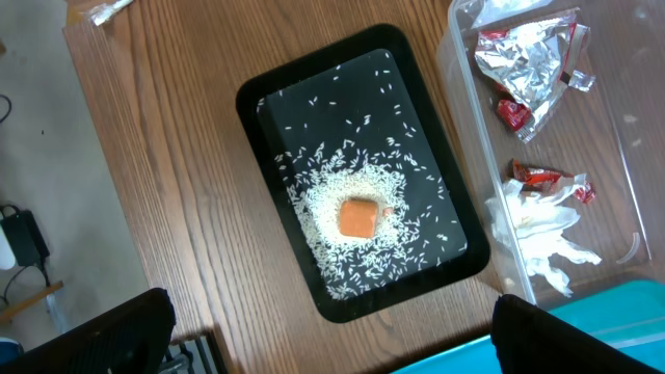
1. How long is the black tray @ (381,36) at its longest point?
11.4 inches
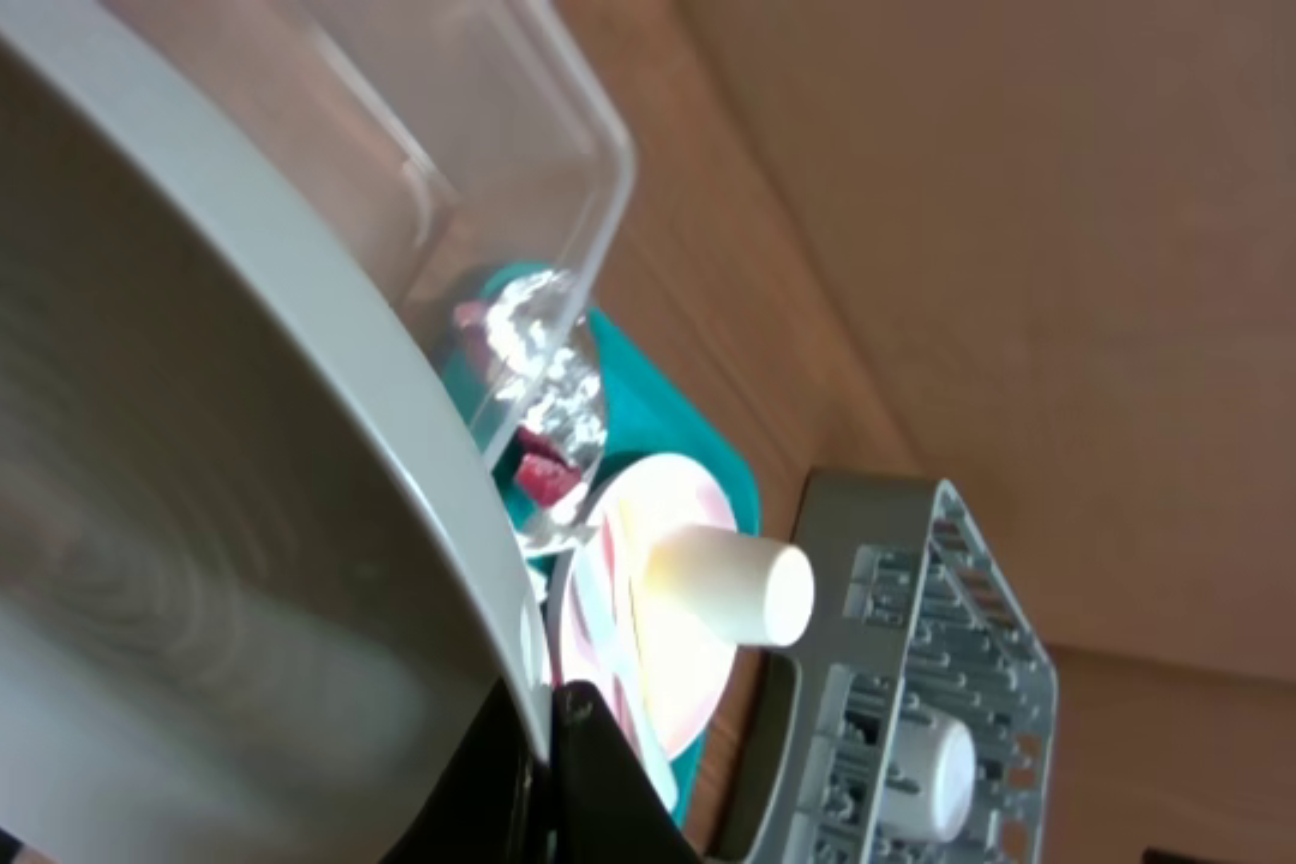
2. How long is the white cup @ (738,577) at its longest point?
3.8 inches
